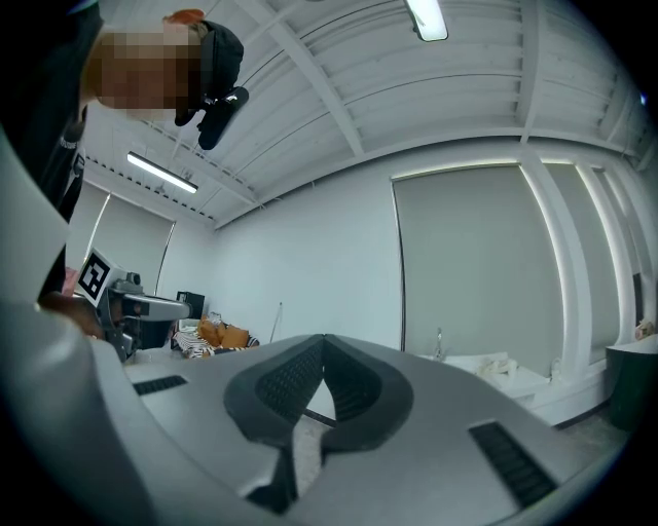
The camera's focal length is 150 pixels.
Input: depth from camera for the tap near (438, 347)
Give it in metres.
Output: The camera is 0.809m from the tap near (438, 347).
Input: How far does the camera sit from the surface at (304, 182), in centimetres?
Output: Roughly 189.7cm from the viewpoint.
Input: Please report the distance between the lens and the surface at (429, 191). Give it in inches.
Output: I'd estimate 52.6in.
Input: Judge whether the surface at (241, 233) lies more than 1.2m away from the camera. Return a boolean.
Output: True
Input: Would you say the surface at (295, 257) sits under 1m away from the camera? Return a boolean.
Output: False
